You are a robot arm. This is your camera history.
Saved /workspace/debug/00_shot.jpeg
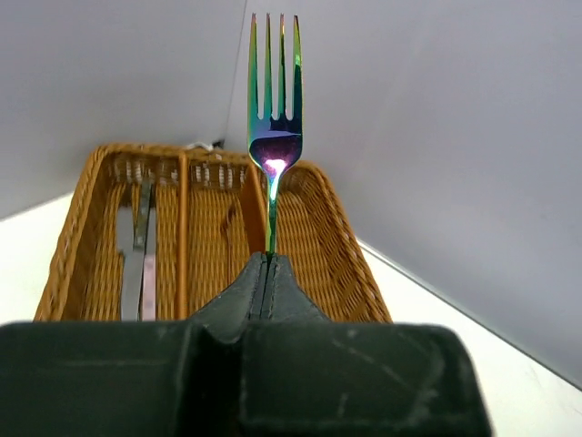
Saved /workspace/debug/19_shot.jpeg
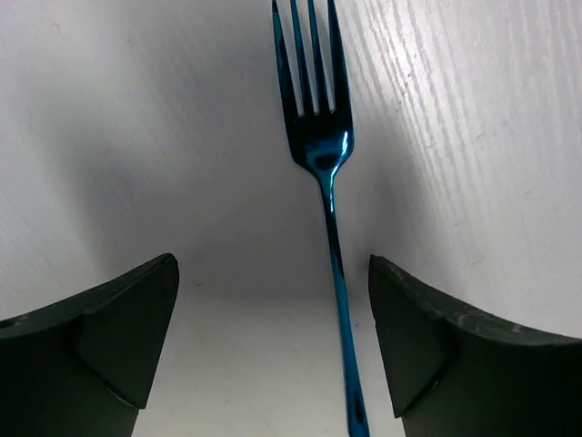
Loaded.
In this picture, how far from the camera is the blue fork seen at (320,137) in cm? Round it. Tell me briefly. About 13 centimetres from the camera.
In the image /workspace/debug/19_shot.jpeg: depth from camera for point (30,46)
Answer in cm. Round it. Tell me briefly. Point (30,46) sits about 13 centimetres away.
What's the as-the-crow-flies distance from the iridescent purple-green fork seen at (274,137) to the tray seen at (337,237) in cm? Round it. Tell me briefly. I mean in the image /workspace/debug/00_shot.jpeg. approx 29 centimetres
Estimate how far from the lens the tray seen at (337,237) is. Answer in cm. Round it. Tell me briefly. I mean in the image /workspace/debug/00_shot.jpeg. Close to 43 centimetres.
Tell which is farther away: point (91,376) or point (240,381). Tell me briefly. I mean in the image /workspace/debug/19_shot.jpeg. The more distant is point (240,381).
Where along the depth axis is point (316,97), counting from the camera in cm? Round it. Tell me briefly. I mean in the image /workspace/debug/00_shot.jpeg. Somewhere near 50 centimetres.
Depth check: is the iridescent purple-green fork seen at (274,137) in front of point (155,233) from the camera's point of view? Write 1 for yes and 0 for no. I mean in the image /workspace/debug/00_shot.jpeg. 1
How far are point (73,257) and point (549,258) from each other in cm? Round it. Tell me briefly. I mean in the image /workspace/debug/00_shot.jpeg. roughly 51 centimetres
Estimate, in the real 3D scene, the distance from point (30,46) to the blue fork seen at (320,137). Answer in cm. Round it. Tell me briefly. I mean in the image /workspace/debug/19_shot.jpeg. Close to 11 centimetres.
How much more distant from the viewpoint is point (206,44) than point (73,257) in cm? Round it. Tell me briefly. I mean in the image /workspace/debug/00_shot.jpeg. It's 18 centimetres farther away.
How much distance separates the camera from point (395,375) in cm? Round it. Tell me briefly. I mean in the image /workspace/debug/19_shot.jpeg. Looks like 11 centimetres.
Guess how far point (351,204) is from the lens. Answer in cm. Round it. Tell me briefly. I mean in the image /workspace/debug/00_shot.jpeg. Around 54 centimetres.
